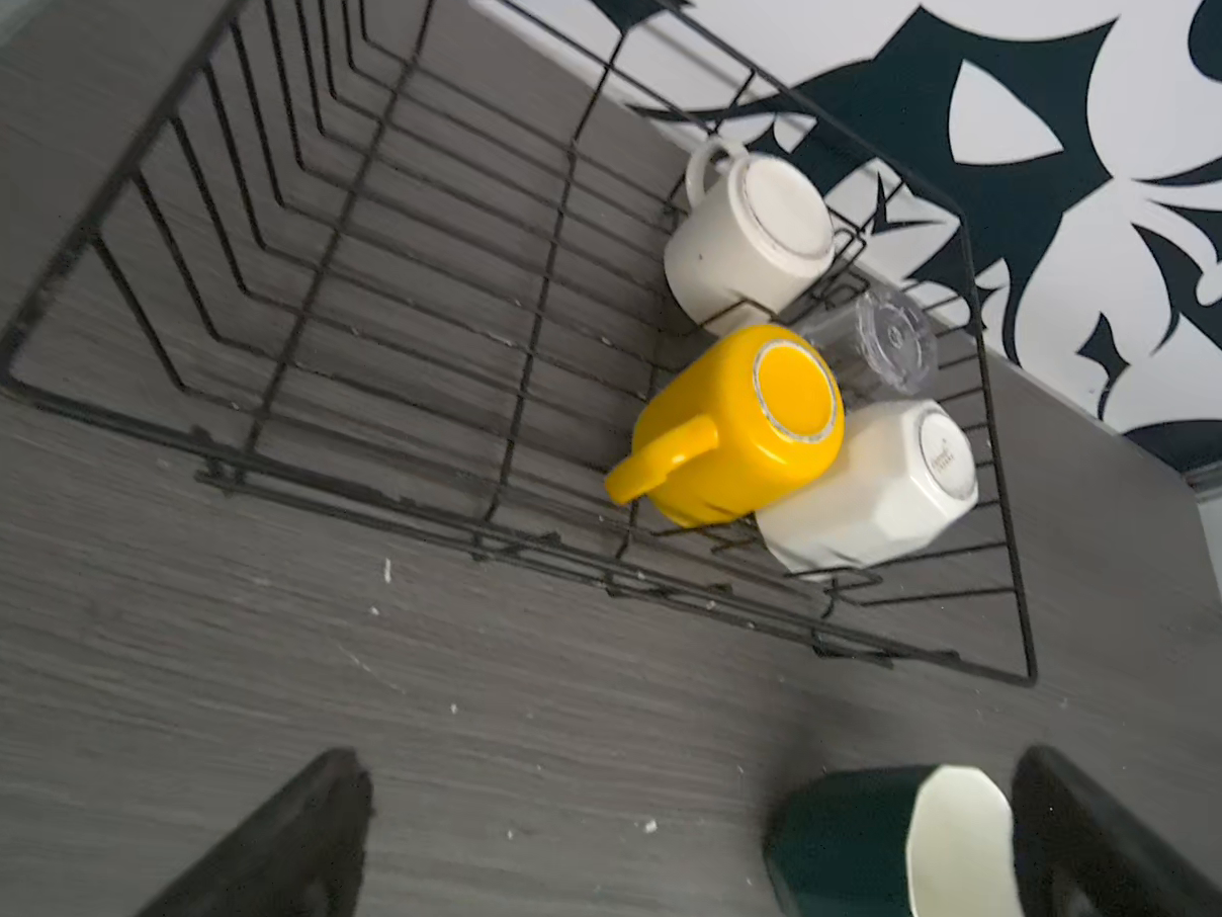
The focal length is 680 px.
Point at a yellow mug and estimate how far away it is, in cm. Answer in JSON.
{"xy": [734, 436], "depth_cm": 30.6}
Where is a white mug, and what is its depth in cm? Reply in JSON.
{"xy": [749, 246], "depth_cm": 38.8}
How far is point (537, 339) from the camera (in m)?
0.400
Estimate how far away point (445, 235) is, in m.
0.399
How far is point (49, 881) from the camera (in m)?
0.223
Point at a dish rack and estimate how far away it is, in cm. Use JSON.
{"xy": [350, 293], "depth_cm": 35.3}
